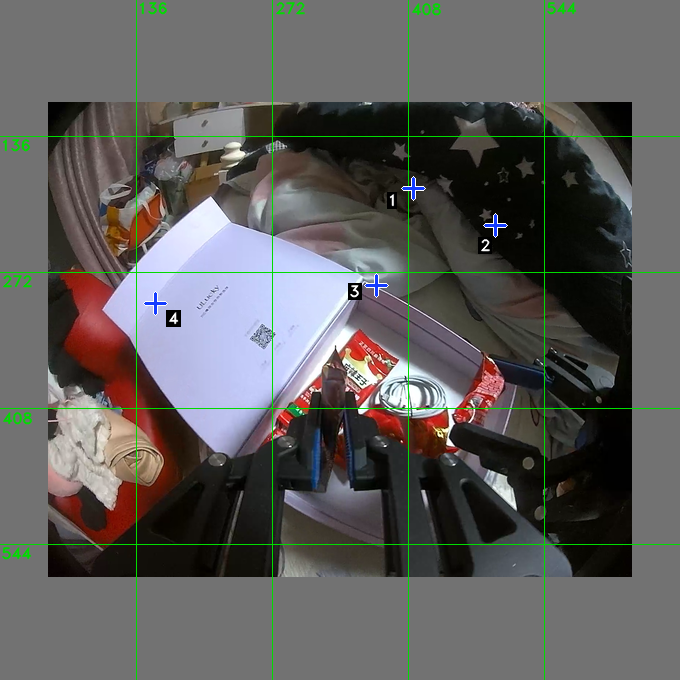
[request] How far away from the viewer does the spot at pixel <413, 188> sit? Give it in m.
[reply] 0.262 m
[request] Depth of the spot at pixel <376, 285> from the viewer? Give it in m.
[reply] 0.239 m
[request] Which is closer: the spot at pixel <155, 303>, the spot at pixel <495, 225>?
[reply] The spot at pixel <495, 225>
